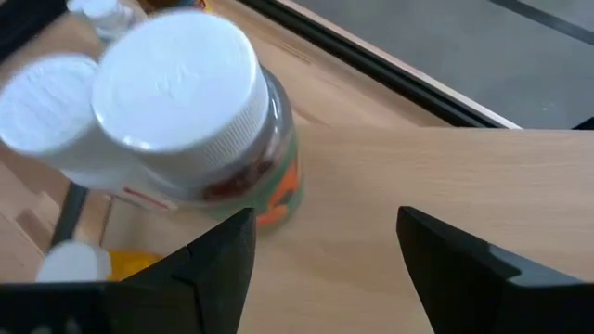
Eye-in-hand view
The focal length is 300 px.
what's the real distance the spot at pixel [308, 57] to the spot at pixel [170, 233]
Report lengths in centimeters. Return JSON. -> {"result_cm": 30.7}
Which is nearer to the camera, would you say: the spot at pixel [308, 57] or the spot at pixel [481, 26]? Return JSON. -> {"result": "spot at pixel [308, 57]"}
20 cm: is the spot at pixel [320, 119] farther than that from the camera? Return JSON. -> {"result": true}
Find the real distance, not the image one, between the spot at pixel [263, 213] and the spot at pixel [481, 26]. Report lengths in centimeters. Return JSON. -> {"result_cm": 158.8}
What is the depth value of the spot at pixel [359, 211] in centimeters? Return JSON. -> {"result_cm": 18.5}
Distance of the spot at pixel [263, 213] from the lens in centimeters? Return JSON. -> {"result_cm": 14.1}
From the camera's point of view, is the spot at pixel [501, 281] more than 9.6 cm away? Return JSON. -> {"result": false}
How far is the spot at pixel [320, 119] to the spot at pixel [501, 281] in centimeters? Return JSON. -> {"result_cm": 32.8}
